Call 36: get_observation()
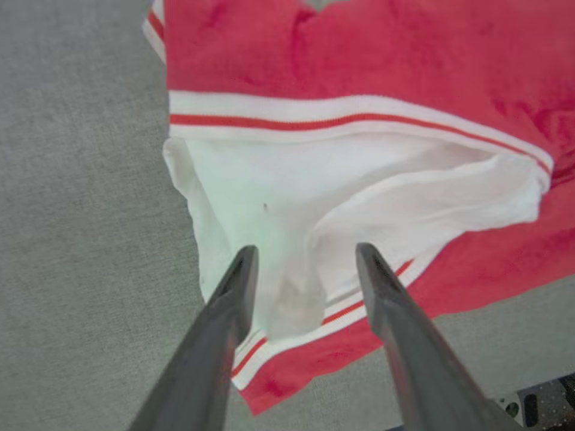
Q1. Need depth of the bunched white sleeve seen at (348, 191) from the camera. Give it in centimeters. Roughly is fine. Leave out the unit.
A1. 14

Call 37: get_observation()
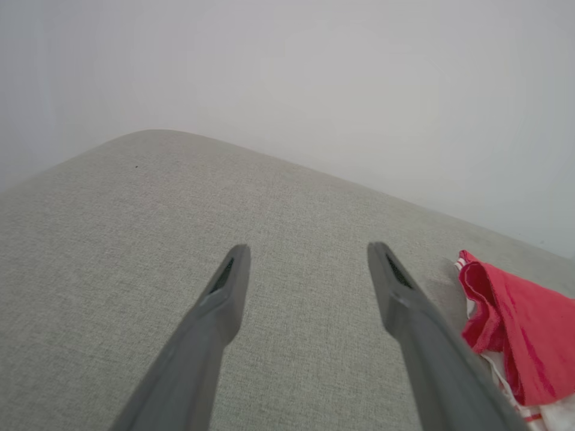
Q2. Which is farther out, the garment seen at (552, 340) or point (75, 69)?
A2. point (75, 69)

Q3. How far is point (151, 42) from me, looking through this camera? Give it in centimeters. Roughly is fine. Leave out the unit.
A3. 59

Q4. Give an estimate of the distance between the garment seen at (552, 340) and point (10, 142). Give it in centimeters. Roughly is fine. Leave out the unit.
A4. 102

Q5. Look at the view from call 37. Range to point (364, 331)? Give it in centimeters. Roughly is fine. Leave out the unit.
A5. 24

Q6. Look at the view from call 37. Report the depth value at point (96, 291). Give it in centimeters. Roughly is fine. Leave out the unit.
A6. 22

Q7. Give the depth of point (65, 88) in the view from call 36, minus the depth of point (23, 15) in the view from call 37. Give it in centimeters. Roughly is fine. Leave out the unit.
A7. -42

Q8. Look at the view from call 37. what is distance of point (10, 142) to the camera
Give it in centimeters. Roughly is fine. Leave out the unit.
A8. 71

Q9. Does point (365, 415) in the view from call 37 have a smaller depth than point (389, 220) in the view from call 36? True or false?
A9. False.

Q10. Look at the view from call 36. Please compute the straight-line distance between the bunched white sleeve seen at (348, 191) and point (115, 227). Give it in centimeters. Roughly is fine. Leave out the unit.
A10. 13

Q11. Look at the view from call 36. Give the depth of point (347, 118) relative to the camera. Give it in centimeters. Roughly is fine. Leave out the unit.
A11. 14

